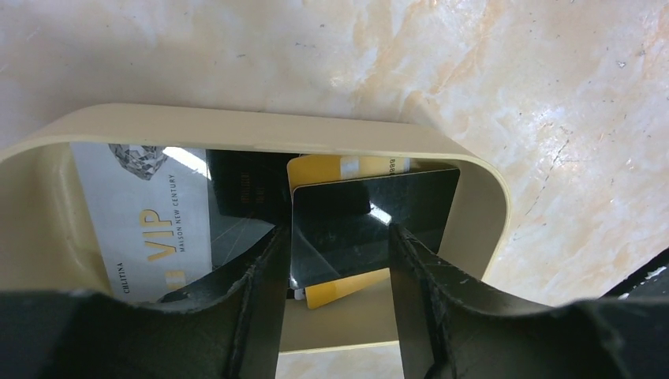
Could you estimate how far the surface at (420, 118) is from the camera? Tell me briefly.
Estimated at 6.3 inches.

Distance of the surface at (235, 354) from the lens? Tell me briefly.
I'd say 2.7 inches.

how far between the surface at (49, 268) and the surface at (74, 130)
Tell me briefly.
roughly 2.9 inches

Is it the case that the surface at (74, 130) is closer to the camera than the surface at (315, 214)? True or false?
true

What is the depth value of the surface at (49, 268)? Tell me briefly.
I'd say 5.2 inches.

